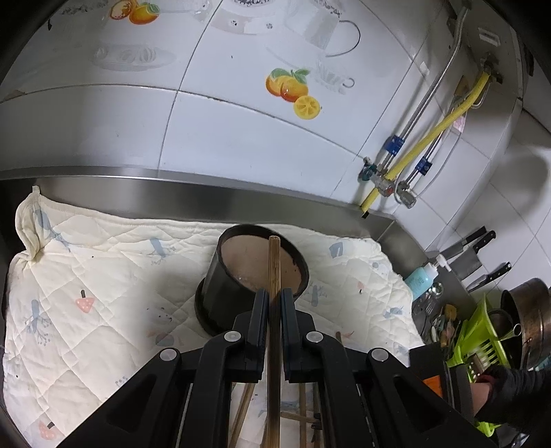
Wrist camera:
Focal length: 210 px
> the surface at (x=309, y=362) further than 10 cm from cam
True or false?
false
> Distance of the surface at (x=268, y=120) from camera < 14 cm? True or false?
false
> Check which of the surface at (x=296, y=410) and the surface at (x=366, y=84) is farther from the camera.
It would be the surface at (x=366, y=84).
